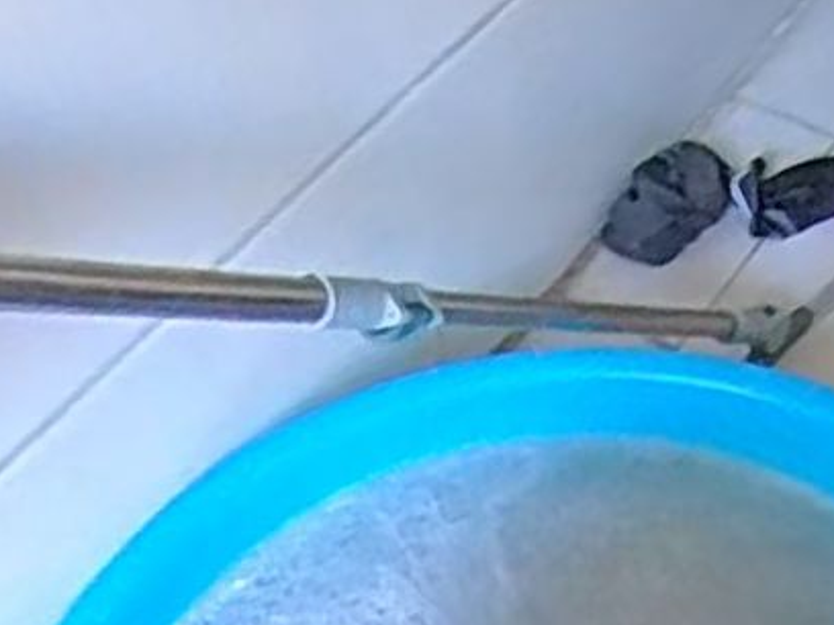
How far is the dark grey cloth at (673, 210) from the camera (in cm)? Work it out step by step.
Edge pixels: (609, 251), (720, 155)
True size: about 11.8 cm
Apparent size = sqrt((720 - 609)^2 + (251 - 155)^2) = 147 px
Focal length: about 1430 px
Distance = focal length * true size / apparent size = 1430 * 11.8 / 147 = 114.8 cm
